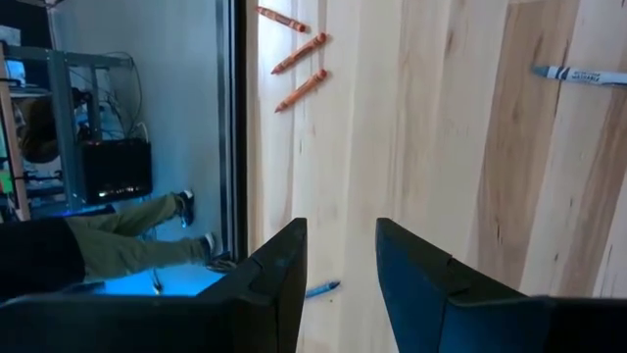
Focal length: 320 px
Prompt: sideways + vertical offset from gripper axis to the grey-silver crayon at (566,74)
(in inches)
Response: 6.5 right, 1.9 up

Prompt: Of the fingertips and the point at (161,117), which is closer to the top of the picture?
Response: the point at (161,117)

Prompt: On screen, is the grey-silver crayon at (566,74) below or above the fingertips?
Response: above

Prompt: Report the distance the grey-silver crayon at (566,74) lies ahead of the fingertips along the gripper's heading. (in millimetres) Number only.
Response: 137

